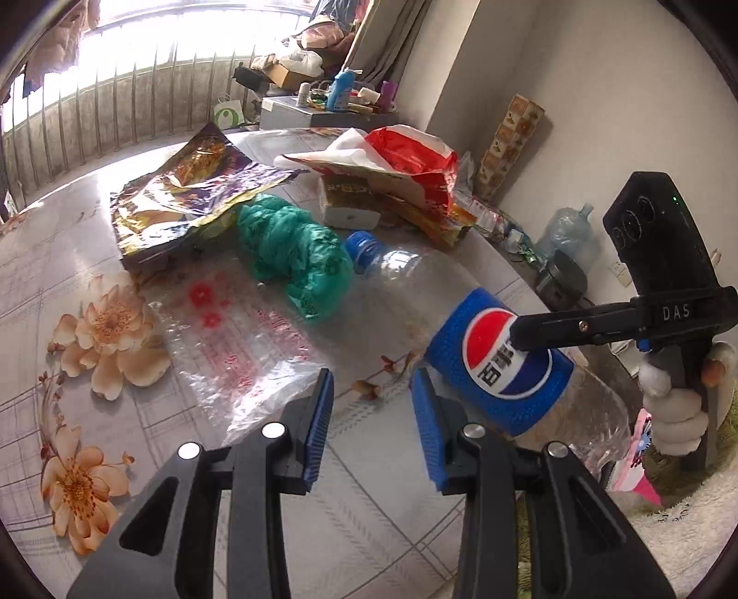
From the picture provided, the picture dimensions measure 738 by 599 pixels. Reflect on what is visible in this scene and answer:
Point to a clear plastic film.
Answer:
(240, 350)

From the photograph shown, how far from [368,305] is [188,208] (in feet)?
0.615

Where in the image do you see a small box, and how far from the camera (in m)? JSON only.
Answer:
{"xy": [346, 203], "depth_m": 0.267}

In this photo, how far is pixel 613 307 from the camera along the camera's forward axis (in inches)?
3.55

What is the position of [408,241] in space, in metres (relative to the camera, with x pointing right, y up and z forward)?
(0.043, 0.075, 0.301)

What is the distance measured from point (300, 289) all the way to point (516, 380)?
0.140 meters

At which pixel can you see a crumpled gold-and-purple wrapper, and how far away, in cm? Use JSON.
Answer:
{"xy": [185, 194], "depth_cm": 23.0}

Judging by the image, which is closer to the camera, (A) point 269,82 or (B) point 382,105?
(B) point 382,105

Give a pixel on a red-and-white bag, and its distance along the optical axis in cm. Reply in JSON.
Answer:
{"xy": [406, 157], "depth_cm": 33.8}

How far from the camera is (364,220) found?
0.922 ft

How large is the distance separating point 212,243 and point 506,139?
5.334 feet

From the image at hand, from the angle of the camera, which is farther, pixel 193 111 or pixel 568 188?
pixel 193 111

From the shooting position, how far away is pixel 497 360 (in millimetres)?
132

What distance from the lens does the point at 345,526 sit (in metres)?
0.122

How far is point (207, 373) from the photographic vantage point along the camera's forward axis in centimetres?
15.7

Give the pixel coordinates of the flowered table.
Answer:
(69, 258)

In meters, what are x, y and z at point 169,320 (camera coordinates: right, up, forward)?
(-0.144, -0.007, 0.167)

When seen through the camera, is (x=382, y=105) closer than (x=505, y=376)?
No

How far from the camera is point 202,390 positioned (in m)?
0.149

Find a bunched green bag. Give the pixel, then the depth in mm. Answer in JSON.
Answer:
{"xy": [295, 258], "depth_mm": 182}

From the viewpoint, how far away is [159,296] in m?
0.173

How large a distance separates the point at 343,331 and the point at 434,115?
140.4cm

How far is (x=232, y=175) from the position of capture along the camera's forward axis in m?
0.259
